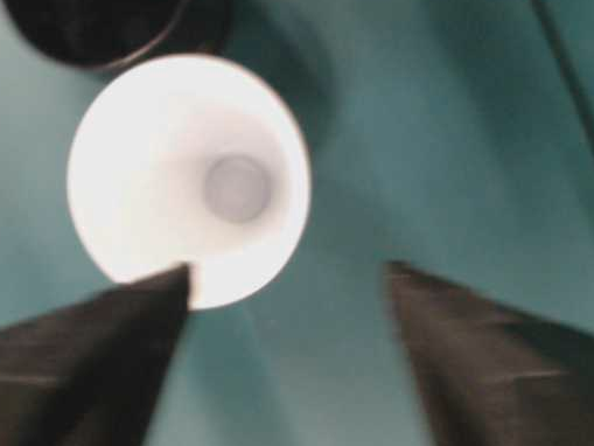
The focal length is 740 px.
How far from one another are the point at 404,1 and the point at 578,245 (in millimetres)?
122

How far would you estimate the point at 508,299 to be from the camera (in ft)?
0.97

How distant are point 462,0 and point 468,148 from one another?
0.06 meters

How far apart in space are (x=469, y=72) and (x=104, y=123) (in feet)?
0.48

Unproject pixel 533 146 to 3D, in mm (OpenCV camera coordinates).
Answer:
(96, -31, 296)

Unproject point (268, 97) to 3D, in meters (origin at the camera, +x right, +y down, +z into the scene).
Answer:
(-0.009, -0.040, 0.236)

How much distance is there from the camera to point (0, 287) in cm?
33.0

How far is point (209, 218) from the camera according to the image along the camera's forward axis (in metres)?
0.31

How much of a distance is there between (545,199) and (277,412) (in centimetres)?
14.4

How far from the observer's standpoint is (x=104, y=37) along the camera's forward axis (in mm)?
311

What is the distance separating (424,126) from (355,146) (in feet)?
0.10

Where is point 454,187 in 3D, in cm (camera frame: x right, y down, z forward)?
(6.4, -1.5, 30.0)

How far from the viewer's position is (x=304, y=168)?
9.49 inches

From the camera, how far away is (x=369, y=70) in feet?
1.00

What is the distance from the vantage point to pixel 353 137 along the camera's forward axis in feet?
1.00

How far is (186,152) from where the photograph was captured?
299 millimetres

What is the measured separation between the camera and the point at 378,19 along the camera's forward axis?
30.5 centimetres

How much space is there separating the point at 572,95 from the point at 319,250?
0.12 m
